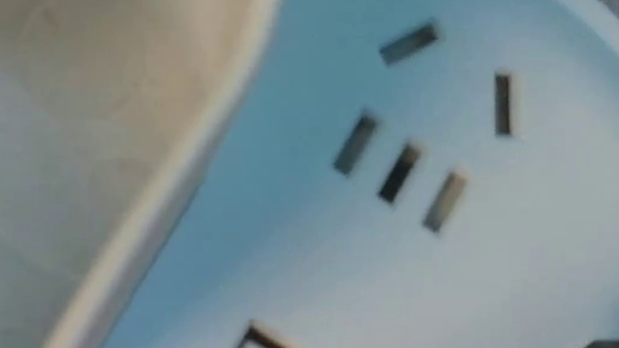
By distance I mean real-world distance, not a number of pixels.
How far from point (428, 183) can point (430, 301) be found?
0.57 inches

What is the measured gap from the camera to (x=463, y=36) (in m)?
0.137

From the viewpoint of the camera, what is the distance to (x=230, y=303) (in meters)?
0.128

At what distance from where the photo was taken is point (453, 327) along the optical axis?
0.132 metres

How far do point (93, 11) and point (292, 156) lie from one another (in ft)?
0.097

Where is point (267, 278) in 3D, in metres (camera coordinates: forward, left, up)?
(0.129, 0.005, -0.012)

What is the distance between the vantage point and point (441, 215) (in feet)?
0.437

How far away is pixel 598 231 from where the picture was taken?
13.6 cm

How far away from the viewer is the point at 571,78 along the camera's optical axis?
13.9cm

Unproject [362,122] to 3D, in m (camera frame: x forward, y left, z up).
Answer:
(0.133, -0.007, 0.006)

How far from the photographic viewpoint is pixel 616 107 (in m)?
0.139

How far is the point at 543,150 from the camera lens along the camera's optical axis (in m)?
0.137

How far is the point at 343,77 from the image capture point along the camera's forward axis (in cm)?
13.4

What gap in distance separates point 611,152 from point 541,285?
19mm

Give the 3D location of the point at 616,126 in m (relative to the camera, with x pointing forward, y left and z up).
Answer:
(0.139, -0.039, 0.006)
